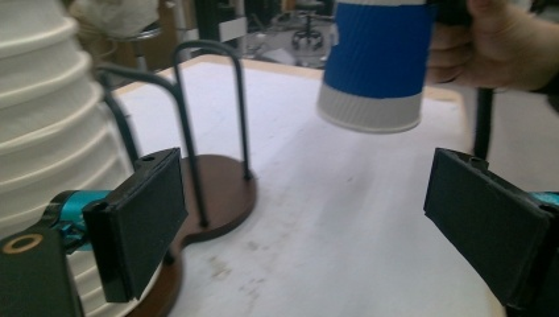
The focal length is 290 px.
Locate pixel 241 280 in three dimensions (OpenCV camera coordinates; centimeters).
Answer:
(-2.6, 8.5, 19.9)

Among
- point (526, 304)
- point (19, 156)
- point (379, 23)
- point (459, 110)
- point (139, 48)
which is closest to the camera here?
point (526, 304)

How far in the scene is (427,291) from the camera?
0.636 ft

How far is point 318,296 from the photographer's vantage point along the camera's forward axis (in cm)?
19.0

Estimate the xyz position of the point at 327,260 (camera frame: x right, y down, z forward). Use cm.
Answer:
(3.6, 7.6, 21.3)

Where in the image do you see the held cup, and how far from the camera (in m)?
[377, 62], 0.173 m

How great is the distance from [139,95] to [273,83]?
22.6 centimetres

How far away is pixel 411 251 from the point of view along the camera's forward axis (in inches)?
8.68

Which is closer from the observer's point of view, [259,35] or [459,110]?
[459,110]

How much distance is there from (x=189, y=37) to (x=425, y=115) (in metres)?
2.00

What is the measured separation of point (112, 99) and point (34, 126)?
0.04 meters

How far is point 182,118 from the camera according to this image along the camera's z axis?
0.547 feet

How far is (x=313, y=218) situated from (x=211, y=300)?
0.10 meters

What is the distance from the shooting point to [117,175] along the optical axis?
143 mm

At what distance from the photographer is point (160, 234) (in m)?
0.08

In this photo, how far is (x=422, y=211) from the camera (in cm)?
25.6

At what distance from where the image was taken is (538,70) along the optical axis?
0.24 metres

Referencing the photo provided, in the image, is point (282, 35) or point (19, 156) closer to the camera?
point (19, 156)
